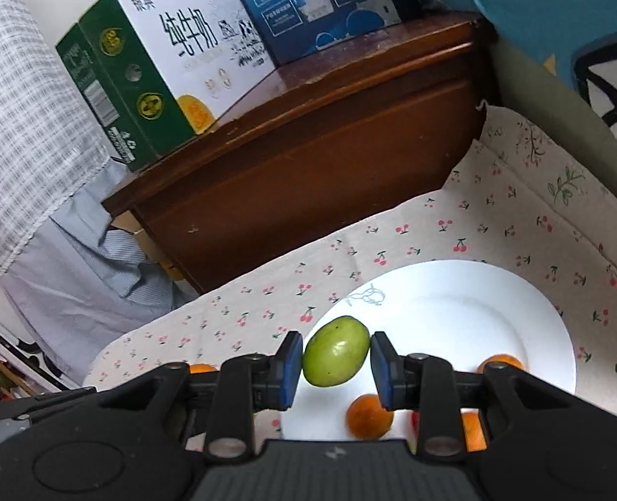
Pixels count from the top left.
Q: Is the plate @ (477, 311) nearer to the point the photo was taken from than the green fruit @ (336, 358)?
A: No.
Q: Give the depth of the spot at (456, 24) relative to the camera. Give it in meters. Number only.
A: 0.269
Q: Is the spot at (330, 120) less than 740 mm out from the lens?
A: Yes.
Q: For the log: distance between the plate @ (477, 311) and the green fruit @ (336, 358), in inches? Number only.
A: 6.0
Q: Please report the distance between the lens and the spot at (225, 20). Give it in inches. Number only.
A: 17.9
